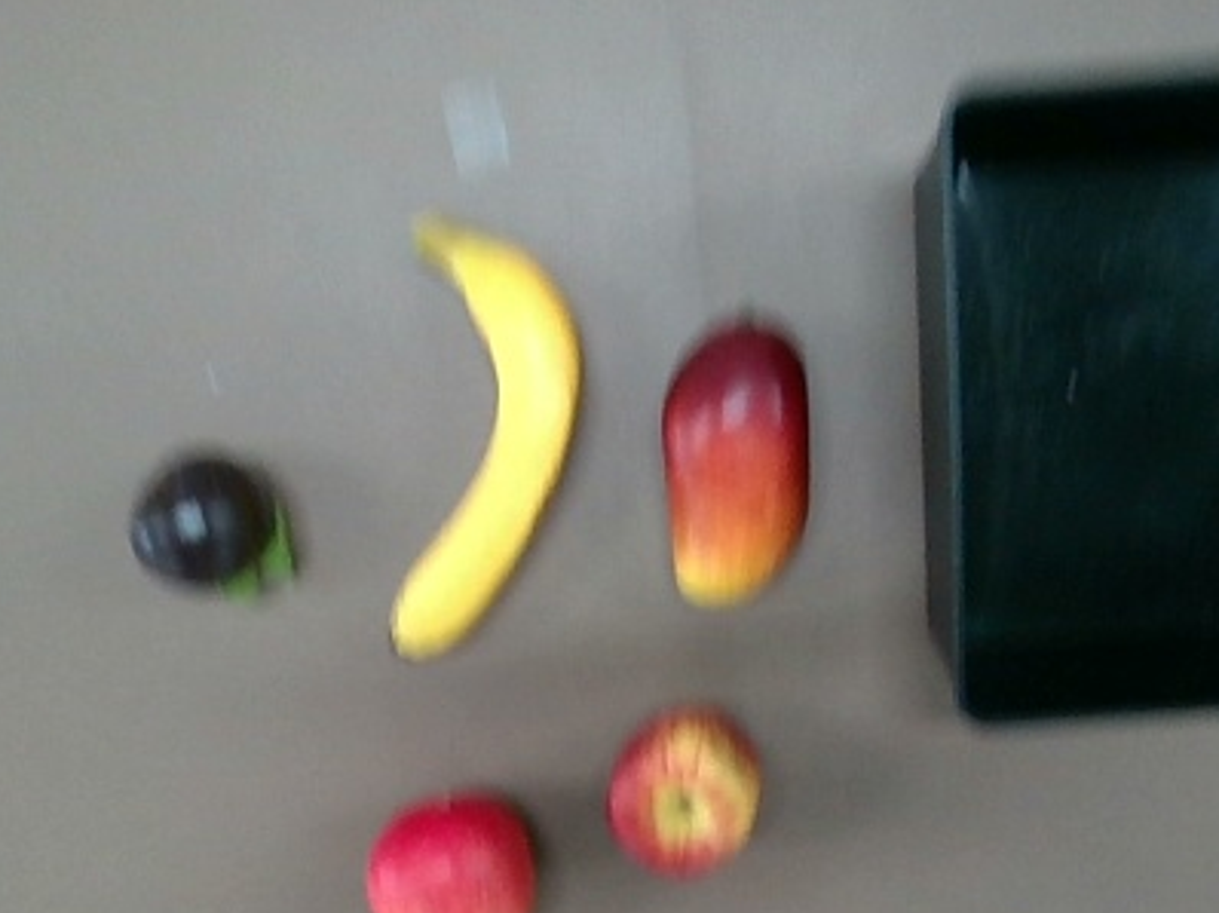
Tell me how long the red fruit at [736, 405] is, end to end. 0.118 meters
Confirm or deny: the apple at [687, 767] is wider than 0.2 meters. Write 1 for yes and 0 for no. 0
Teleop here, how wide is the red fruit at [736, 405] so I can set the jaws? 0.059 meters
